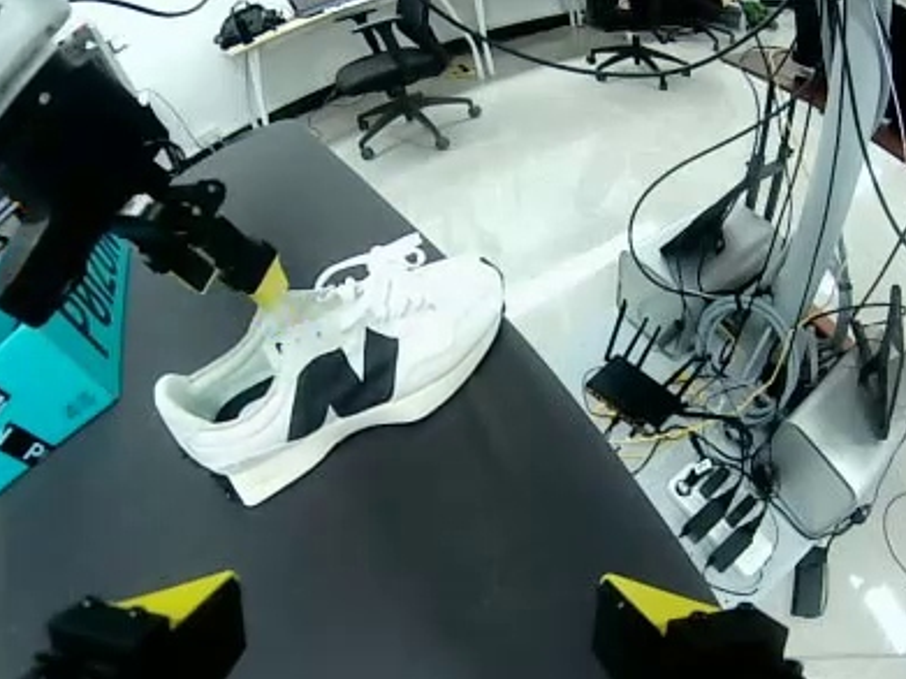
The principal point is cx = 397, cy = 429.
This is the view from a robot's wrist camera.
Please state where the shoe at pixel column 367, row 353 is relative to the camera as three numbers (x, y, z) in metres, using axes x right, y down, z forward. Answer: (-0.032, -0.044, 0.353)
With axes x right, y down, z forward, give the vector in metres that goes from the camera to the teal shoebox. Answer: (-0.449, -0.029, 0.423)
